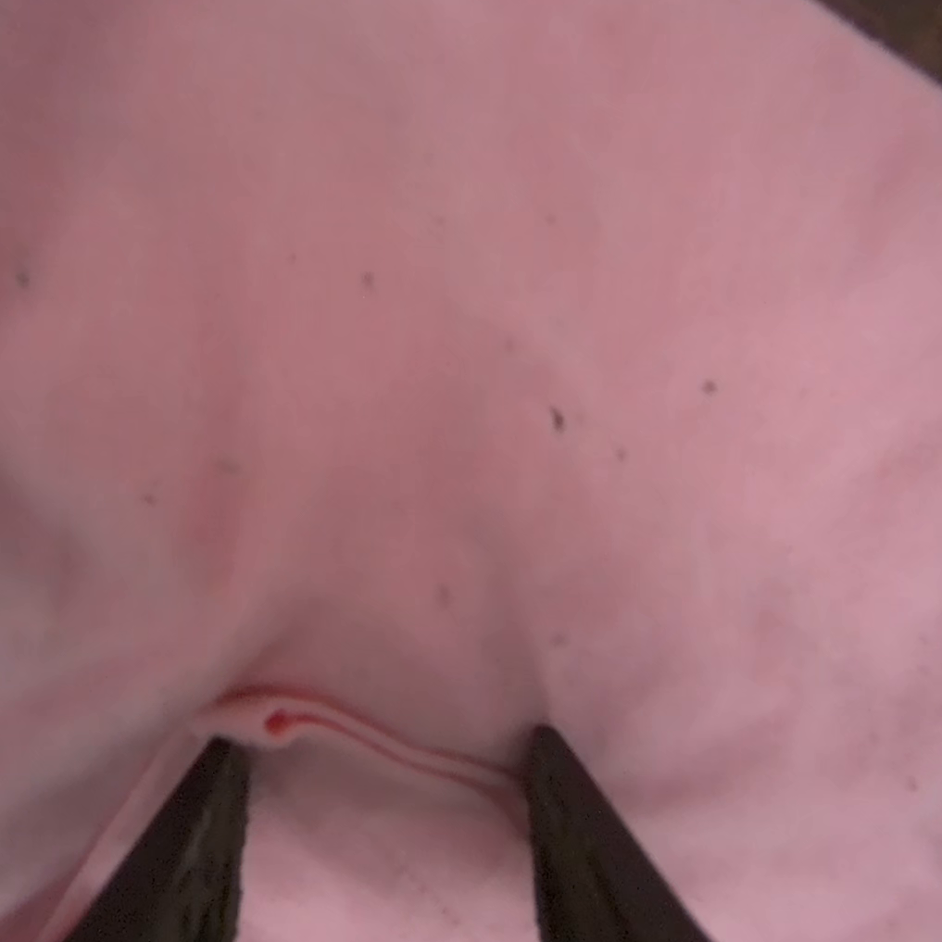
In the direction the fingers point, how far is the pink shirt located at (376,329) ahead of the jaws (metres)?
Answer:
about 0.020 metres
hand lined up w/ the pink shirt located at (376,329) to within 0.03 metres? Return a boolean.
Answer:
false
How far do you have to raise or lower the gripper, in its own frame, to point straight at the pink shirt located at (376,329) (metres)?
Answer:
0.058 metres up
